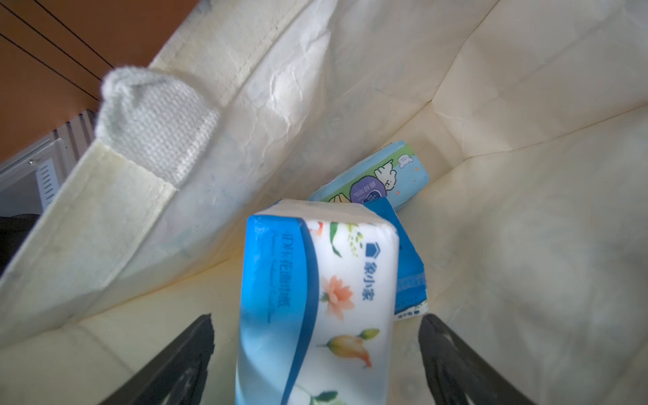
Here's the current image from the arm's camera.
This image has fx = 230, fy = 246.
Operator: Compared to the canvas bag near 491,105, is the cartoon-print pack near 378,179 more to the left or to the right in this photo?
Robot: Left.
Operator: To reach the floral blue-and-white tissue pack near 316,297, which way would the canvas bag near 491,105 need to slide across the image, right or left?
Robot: Left.
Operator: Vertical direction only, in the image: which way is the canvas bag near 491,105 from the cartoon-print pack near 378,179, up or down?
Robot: Up.
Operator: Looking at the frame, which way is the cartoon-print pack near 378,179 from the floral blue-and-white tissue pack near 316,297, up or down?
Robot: Up.
